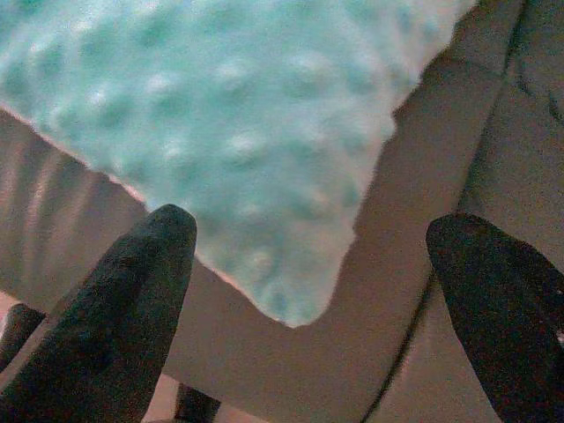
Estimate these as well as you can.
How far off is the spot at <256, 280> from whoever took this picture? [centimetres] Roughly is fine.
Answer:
12
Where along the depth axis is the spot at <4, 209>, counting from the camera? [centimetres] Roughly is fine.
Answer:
18
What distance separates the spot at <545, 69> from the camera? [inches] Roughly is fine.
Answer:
8
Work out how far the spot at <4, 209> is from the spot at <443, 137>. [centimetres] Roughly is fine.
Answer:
22
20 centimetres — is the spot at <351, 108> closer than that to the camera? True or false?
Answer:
True.
